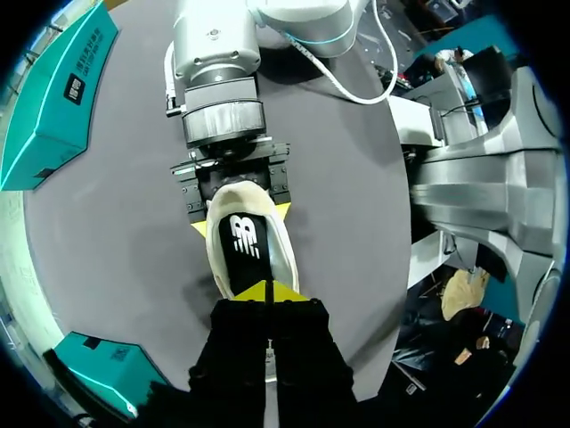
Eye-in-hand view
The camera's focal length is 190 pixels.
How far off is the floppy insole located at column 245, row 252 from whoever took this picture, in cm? The camera sees the floppy insole located at column 245, row 252 at a depth of 23.0 cm.
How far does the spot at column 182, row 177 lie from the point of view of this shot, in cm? The spot at column 182, row 177 is at a depth of 18.5 cm.
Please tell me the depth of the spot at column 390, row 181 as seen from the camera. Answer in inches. The spot at column 390, row 181 sits 12.4 in from the camera.
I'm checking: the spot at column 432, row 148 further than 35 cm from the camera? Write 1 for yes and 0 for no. 1
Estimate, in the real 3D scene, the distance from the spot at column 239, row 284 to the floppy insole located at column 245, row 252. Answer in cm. The estimated distance from the floppy insole located at column 245, row 252 to the spot at column 239, row 284 is 4.4 cm.
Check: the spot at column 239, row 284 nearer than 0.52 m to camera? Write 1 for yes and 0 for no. 1
